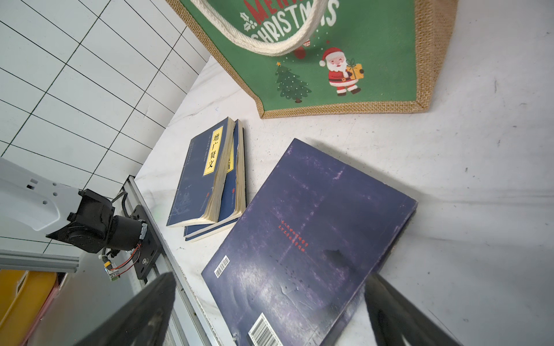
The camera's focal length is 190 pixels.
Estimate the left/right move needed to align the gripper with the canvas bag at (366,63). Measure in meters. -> From here, 0.100 m right.
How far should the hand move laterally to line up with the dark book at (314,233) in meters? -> 0.045 m right.
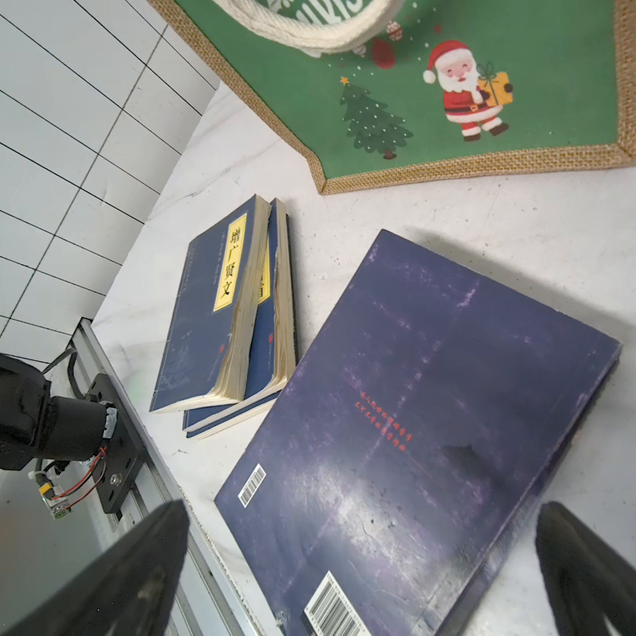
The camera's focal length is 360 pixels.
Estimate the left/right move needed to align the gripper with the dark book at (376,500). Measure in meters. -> From here, 0.007 m right.
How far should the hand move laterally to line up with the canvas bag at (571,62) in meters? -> 0.099 m right.
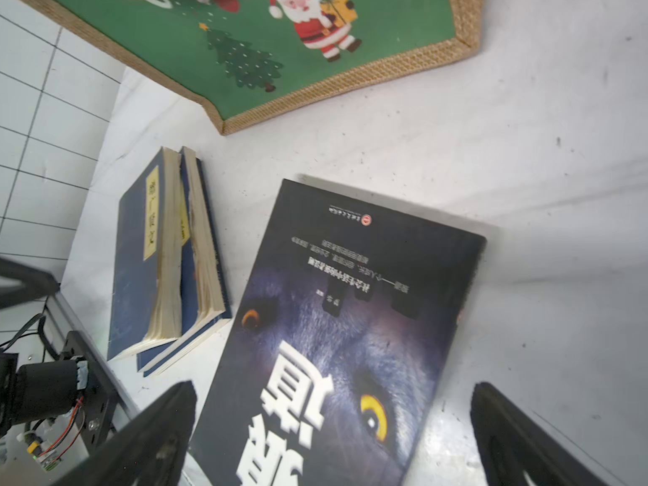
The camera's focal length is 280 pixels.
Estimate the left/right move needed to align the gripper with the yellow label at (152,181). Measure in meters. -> From here, 0.196 m left.
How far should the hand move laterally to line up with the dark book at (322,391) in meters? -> 0.007 m left.
